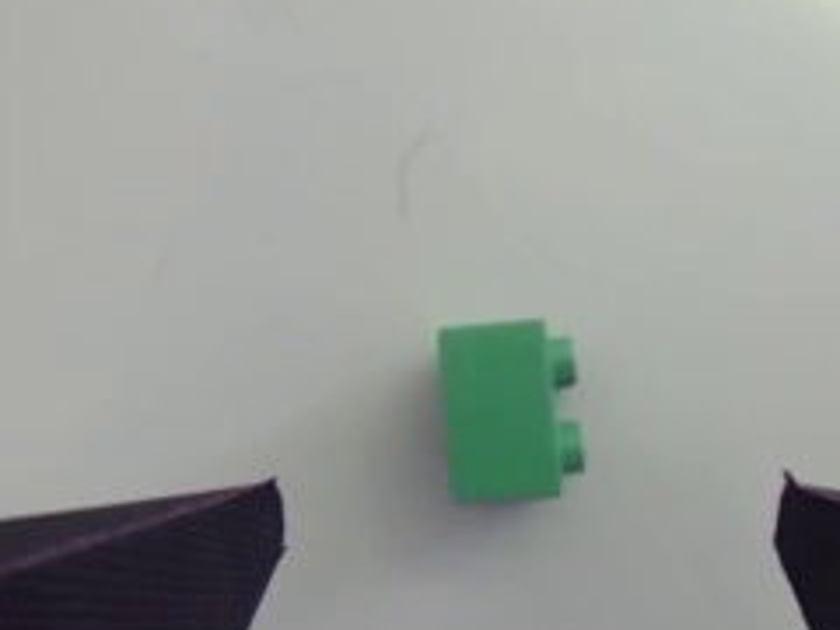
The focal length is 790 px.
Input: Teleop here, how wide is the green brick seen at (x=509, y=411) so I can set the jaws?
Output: 0.8 inches
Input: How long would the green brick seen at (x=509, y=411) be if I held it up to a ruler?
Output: 1.2 inches
